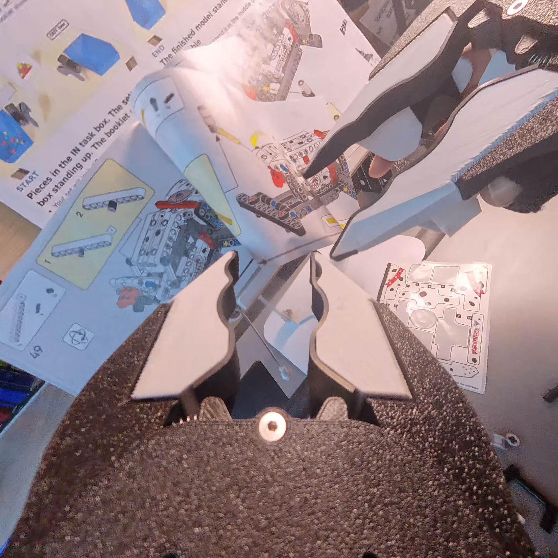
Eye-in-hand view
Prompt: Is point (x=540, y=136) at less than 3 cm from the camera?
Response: no

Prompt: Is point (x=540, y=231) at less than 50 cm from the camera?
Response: yes

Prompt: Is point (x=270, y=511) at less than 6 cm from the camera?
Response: yes

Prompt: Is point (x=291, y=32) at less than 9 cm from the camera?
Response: no

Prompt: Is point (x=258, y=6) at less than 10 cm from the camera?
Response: no

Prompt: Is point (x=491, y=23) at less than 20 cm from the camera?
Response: yes

